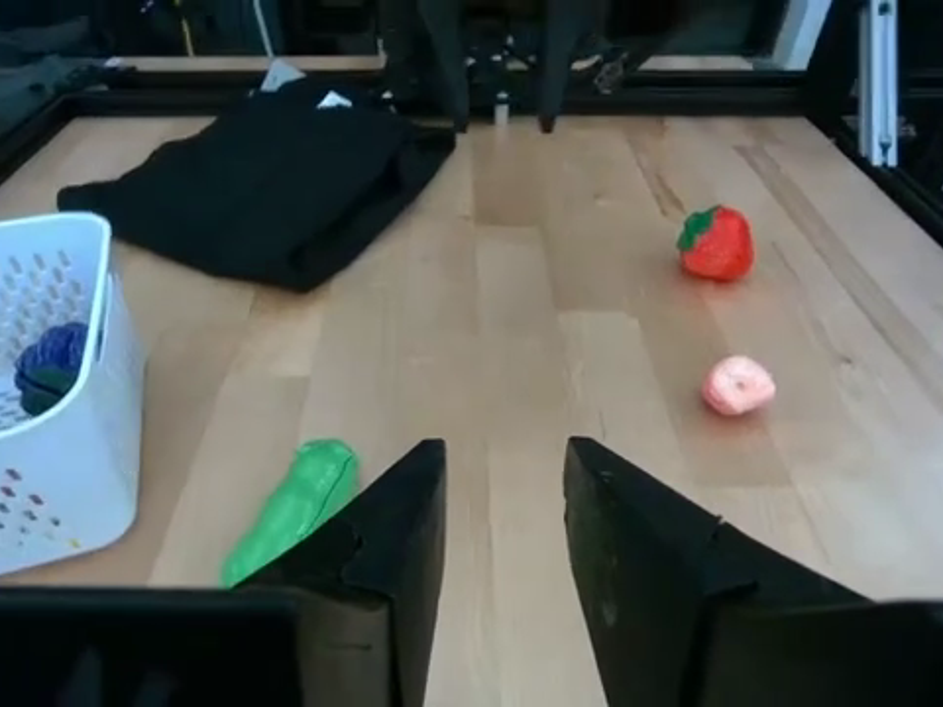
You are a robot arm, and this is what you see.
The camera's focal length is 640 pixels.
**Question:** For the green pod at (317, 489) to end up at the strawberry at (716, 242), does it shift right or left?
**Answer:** right

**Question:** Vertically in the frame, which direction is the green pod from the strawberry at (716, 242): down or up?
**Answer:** down

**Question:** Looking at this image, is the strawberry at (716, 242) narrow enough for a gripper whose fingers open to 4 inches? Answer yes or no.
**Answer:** yes

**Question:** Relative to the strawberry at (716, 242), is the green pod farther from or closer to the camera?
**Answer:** closer

